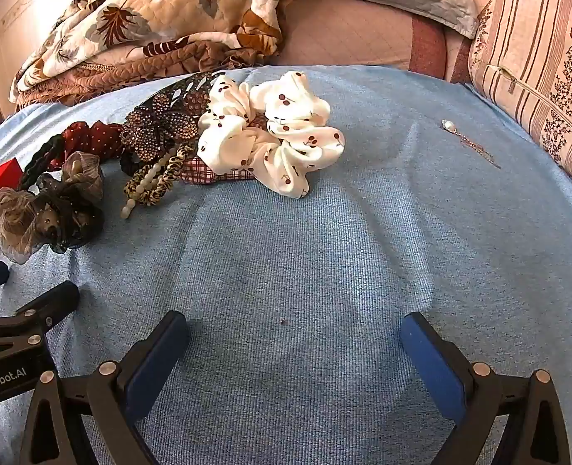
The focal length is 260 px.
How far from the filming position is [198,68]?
1.203 ft

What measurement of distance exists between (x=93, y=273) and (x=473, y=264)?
0.749 feet

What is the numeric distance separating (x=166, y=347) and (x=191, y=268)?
2.00 inches

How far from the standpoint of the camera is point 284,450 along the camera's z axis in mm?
71

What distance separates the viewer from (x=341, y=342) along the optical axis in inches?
3.94

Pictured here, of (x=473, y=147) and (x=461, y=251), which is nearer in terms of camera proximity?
(x=461, y=251)

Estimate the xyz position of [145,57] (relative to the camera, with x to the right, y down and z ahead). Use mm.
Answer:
(-255, -314, 325)

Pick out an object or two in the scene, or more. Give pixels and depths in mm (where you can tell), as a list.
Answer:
- white cherry-print scrunchie (274, 139)
- earring (466, 139): 217 mm

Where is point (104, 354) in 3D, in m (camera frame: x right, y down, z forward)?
(-0.091, 0.059, 0.092)

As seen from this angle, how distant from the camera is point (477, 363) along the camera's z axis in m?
0.059

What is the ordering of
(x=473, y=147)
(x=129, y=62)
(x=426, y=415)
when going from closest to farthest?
1. (x=426, y=415)
2. (x=473, y=147)
3. (x=129, y=62)

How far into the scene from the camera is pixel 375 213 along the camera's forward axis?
14.7 cm

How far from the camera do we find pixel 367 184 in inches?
6.42

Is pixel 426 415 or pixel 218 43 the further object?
pixel 218 43

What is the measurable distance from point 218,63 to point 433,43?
1.394 ft

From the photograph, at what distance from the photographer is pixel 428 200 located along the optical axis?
15.4 centimetres

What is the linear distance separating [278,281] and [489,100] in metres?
0.513

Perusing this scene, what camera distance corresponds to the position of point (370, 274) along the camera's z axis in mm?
121
